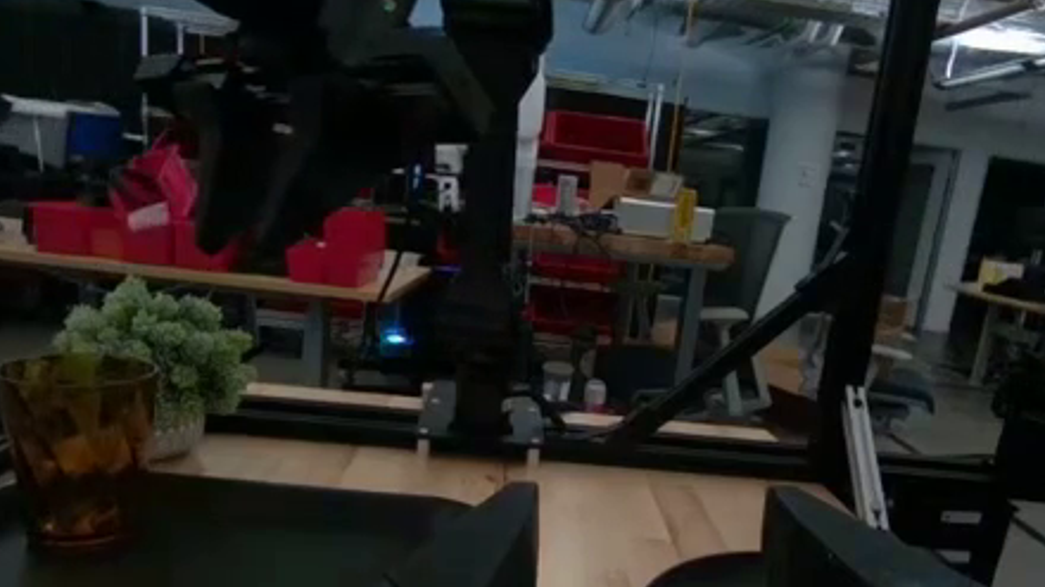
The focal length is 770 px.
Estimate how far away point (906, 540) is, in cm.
81.8
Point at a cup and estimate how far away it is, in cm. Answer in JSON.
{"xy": [74, 445], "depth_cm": 49.0}
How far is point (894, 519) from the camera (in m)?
0.810
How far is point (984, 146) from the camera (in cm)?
548.0
